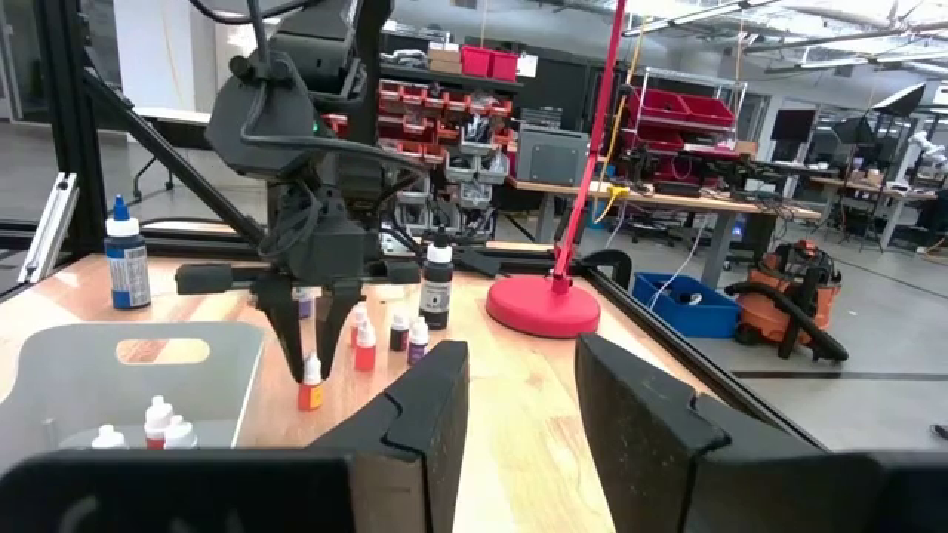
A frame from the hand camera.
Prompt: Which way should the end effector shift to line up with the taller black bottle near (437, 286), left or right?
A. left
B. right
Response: A

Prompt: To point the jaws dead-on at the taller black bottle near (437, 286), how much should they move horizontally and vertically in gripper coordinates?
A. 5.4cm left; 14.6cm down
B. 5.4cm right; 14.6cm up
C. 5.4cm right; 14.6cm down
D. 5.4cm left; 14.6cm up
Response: A

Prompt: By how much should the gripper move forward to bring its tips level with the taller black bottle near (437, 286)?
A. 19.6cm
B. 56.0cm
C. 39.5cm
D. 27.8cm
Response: C

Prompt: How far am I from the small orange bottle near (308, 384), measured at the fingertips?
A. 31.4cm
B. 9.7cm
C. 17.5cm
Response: A

